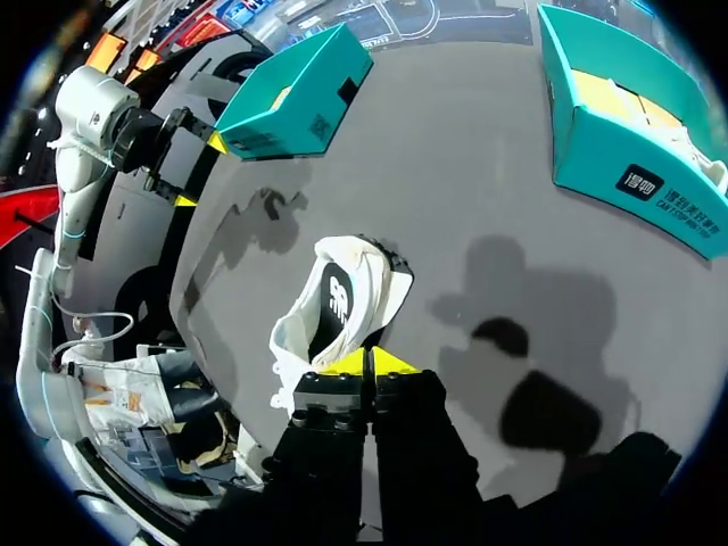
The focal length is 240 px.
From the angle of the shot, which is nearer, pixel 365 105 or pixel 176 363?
pixel 365 105

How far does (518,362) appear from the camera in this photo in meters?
0.219

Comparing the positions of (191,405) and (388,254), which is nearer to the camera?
(388,254)

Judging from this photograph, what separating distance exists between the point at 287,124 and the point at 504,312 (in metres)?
0.432

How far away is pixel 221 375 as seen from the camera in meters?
0.454

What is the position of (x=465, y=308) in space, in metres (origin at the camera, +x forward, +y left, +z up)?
(0.263, -0.113, -0.055)

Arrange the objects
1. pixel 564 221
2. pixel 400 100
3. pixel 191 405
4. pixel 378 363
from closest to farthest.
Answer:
pixel 378 363
pixel 564 221
pixel 400 100
pixel 191 405

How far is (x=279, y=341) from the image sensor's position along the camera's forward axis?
0.229 meters

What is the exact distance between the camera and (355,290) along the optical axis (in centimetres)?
23.6

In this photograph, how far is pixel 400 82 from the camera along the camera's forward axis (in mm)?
389

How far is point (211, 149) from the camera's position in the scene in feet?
6.395

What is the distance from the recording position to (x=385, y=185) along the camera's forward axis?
1.152 ft

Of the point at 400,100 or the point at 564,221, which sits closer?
the point at 564,221

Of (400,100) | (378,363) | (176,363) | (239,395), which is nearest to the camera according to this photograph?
(378,363)

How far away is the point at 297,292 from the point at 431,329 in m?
0.226

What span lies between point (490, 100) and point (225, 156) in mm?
841

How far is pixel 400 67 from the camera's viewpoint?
0.401 meters

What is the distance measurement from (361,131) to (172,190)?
0.341 m

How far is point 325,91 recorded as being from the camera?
0.374 metres

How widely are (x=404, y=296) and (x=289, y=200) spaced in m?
0.301

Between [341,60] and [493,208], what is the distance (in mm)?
421

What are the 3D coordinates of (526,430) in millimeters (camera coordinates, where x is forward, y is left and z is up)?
(189, -188, -202)

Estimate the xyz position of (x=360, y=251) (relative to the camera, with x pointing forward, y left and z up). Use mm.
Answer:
(240, 9, 10)
